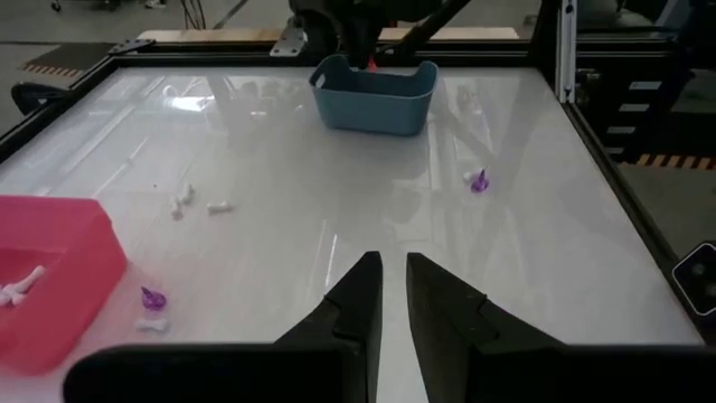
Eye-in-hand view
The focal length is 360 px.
does the gripper's pointing line pass within 1 cm of the grey-blue bin located at (369, 101)
no
How big is the gap between the gripper tips and the pink bin located at (58, 236)?
about 35.9 cm
Before approaching the small white bone located at (145, 325), how far must I move horizontally and vertically to be lined up?
left 18.2 cm, down 13.3 cm
